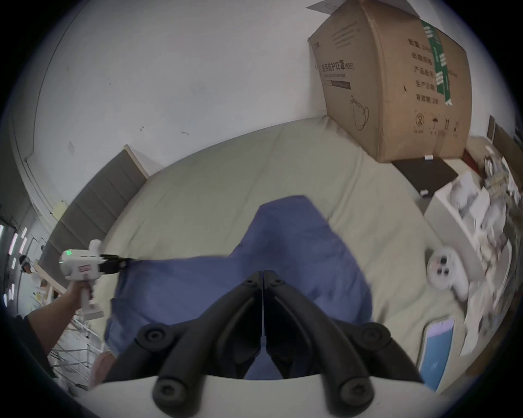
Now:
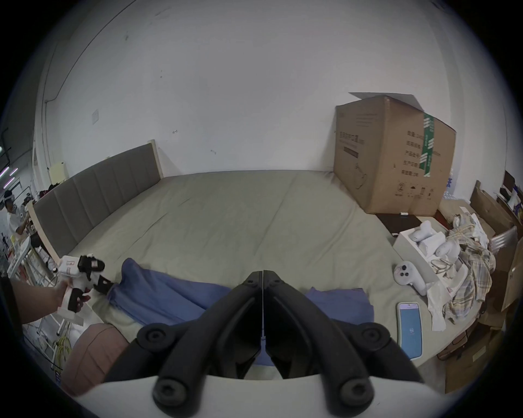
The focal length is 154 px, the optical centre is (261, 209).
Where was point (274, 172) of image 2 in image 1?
[255, 133]
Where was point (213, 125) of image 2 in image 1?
[175, 105]
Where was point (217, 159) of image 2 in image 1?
[192, 139]
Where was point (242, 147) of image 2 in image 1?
[213, 117]
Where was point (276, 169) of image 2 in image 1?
[259, 128]
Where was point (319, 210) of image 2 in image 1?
[310, 171]
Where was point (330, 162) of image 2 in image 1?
[320, 104]
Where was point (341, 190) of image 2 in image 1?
[340, 136]
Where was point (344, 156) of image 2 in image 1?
[334, 91]
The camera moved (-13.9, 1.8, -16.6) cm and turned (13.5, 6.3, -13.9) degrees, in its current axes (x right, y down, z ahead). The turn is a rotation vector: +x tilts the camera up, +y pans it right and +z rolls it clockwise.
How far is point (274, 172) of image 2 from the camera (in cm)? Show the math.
Match in image 1: (255, 133)
Lens distortion: too large to triangulate
Depth: about 108.5 cm
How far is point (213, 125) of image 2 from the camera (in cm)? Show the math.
Match in image 1: (175, 105)
Lens distortion: too large to triangulate
Depth: about 103.1 cm
